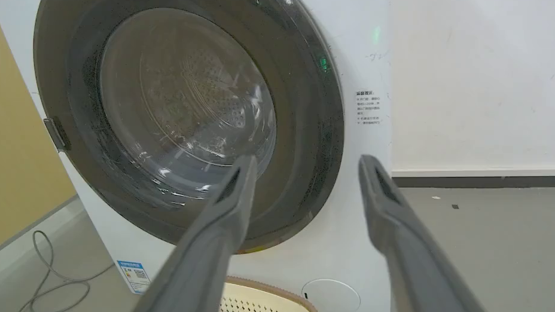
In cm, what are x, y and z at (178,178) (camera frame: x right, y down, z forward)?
(-18.1, 4.1, 55.6)

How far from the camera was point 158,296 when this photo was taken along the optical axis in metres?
0.062

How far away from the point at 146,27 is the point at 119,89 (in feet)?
0.425

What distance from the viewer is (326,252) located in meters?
0.508

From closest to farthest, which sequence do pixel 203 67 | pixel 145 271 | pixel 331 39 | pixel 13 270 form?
pixel 331 39 → pixel 203 67 → pixel 145 271 → pixel 13 270

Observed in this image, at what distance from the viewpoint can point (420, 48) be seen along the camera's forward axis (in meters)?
0.760

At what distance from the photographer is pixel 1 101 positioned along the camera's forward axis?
0.940 m

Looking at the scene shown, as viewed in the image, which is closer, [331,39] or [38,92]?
[331,39]

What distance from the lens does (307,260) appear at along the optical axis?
530mm

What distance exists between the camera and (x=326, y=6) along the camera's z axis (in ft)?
1.086

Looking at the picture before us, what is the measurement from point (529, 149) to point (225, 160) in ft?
2.883

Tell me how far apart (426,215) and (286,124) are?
25.83 inches

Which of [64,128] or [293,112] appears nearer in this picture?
[293,112]

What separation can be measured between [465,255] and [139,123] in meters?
0.789

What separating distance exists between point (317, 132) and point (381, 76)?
10.5 centimetres

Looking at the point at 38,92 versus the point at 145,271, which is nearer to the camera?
the point at 38,92

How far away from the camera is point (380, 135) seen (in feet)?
1.255

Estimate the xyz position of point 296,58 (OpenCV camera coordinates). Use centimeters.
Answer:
(2.3, -11.2, 33.3)

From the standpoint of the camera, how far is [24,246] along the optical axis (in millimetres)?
1027

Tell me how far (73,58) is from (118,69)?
60 millimetres

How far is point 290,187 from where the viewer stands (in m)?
0.428

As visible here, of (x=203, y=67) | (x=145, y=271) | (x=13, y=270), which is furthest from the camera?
(x=13, y=270)

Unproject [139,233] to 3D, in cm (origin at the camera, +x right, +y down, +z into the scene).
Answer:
(-28.1, 15.8, 62.1)
